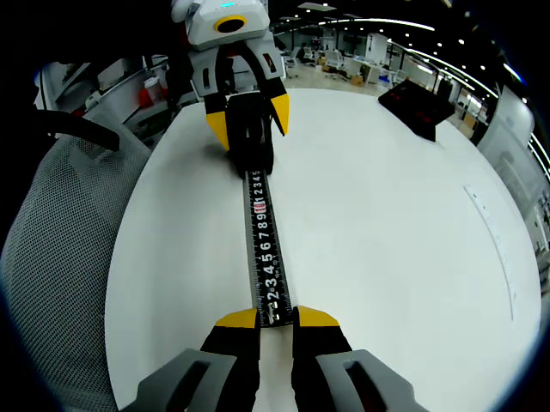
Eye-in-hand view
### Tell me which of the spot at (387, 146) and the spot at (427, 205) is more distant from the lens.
spot at (387, 146)

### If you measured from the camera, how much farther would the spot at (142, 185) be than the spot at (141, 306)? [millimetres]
97

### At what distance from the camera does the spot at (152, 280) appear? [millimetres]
139

